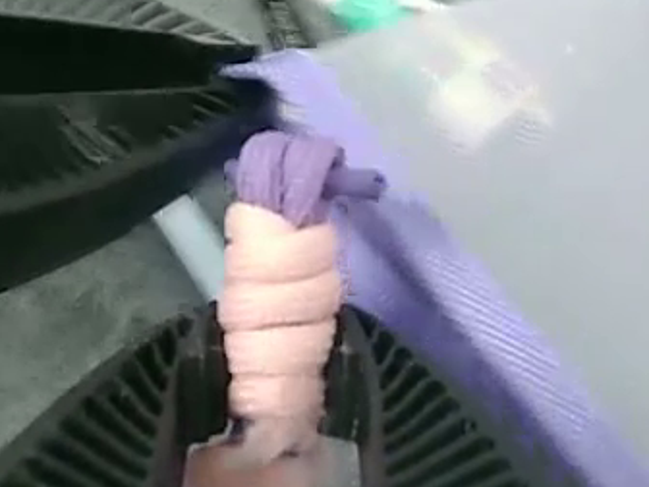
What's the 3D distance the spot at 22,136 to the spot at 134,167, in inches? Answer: approx. 0.7 inches
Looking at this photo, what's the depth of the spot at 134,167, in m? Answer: approx. 0.143 metres
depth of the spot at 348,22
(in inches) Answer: approx. 11.8 inches
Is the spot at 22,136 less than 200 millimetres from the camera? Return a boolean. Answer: true
